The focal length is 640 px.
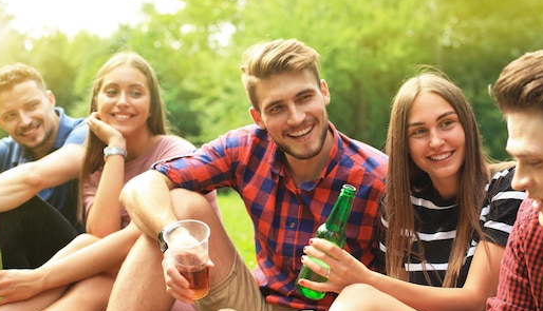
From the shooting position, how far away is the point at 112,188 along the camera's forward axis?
370cm

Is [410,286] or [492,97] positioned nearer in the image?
[492,97]

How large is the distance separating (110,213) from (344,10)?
22.8m

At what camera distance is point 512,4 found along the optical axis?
23.4 m

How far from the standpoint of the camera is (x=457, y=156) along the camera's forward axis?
2.74 m

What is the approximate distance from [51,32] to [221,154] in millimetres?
33390

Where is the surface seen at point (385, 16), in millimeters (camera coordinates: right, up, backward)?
(4406, 5409, -24575)

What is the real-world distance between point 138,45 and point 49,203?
3032cm

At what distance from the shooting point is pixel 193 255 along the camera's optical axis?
101 inches

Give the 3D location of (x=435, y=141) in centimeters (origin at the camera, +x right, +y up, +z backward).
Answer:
(70, 6, -269)

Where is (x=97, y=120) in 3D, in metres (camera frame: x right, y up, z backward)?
(-1.07, 0.21, -3.94)

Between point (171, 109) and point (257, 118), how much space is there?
90.8ft

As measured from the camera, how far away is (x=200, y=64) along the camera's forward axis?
33.0m

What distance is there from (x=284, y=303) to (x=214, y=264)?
39cm

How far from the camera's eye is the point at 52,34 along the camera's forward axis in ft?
111

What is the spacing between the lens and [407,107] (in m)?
2.83

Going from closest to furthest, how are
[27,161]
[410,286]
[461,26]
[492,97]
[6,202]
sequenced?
[492,97], [410,286], [6,202], [27,161], [461,26]

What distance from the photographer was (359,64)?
25262mm

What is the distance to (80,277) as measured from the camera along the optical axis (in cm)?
324

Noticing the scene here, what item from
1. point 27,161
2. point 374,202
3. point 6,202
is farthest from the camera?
point 27,161

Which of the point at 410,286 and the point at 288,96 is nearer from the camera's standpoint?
the point at 410,286

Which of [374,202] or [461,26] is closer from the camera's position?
[374,202]

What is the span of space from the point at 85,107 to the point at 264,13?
9.29 meters
